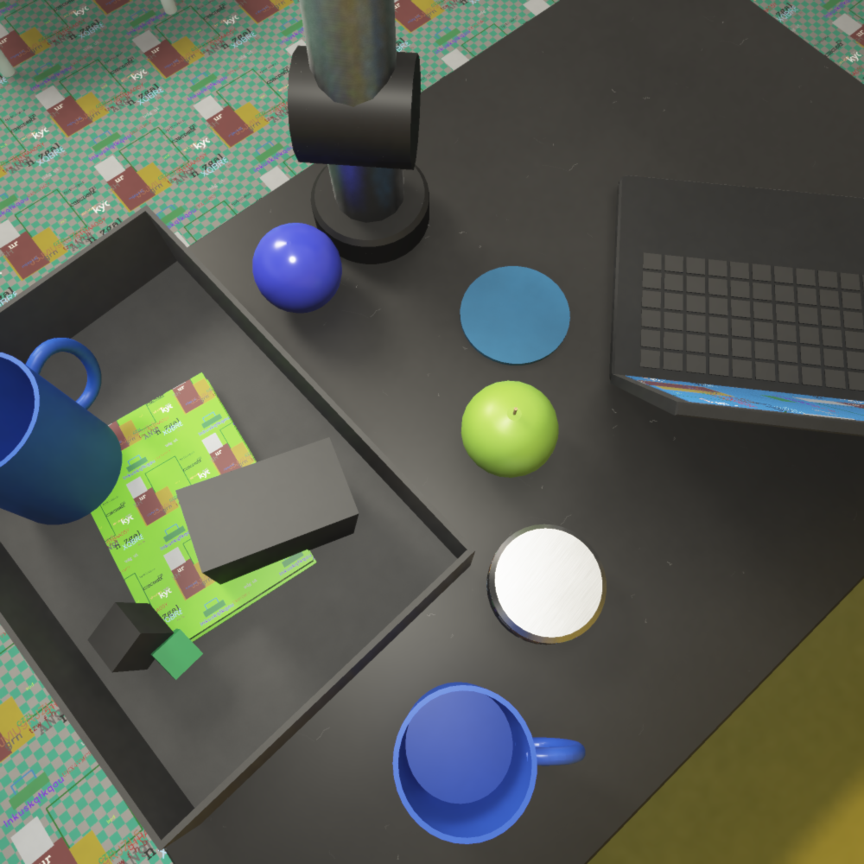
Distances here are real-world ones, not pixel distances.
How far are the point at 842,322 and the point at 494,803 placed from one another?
18.77 inches

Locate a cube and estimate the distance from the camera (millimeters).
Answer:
(176, 654), 477 millimeters

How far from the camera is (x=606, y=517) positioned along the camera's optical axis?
54.6 centimetres

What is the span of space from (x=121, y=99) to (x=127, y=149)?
13.5 centimetres

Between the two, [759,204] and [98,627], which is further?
[759,204]

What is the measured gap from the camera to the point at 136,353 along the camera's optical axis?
591mm

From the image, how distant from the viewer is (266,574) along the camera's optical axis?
1.688 feet

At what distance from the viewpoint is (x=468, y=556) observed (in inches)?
18.22

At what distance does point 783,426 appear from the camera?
386 millimetres

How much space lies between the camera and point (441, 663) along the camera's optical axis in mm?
511

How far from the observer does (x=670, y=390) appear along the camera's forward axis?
1.485ft

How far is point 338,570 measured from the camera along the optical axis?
0.531m

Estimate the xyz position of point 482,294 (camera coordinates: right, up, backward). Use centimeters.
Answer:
(4.5, 12.1, -60.8)

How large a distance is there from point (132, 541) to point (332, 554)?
5.93 inches

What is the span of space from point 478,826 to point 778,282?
0.495 meters

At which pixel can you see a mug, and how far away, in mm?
[55, 441], 455 mm

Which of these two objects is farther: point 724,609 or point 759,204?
point 759,204

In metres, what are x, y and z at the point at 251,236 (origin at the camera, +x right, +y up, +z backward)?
(-0.165, 0.180, -0.633)

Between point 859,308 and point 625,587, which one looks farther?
point 859,308
